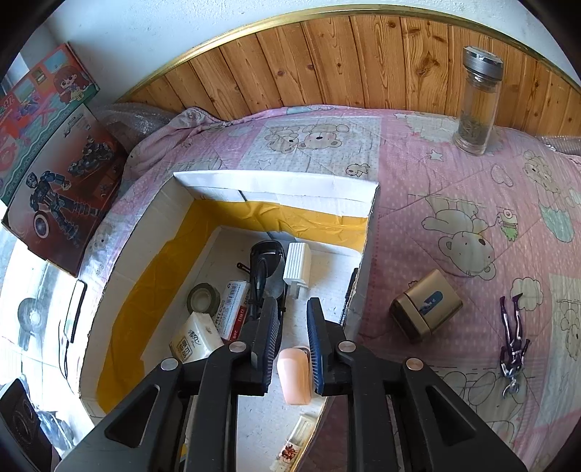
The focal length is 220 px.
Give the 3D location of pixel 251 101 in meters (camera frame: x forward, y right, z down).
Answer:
(0.446, -0.093, -0.345)

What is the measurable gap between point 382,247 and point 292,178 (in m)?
0.140

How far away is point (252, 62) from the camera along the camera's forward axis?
347mm

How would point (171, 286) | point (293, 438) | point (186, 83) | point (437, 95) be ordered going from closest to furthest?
point (293, 438) → point (171, 286) → point (437, 95) → point (186, 83)

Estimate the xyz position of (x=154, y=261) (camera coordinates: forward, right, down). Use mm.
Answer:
(224, -158, 18)

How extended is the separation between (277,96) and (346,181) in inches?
16.01

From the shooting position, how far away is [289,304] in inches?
9.45

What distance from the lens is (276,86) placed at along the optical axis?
399 millimetres

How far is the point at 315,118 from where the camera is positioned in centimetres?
40.3

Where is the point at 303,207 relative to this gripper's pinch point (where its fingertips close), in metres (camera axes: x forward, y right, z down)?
(0.066, 0.010, -0.071)

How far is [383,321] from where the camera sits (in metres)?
0.204

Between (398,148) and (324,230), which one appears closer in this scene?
(324,230)

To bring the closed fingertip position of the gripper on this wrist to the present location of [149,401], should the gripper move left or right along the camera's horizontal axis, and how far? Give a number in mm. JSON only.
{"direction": "left", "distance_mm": 48}

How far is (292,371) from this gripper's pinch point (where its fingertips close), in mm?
83

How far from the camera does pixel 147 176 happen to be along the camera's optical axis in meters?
0.475

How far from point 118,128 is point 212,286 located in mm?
638

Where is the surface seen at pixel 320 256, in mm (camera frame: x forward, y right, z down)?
(256, 34, 12)

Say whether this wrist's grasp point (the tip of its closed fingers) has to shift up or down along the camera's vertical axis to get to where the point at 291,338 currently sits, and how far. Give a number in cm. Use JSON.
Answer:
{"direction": "down", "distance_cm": 6.2}

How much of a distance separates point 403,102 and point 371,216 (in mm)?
403

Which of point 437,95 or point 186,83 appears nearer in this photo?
point 437,95

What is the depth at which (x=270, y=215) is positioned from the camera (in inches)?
9.25

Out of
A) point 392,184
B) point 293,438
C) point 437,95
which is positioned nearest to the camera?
point 293,438

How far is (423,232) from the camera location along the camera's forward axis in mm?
234

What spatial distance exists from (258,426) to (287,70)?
584 millimetres

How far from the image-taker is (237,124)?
0.490m

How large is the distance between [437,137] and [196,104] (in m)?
0.567

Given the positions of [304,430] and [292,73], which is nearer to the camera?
[304,430]
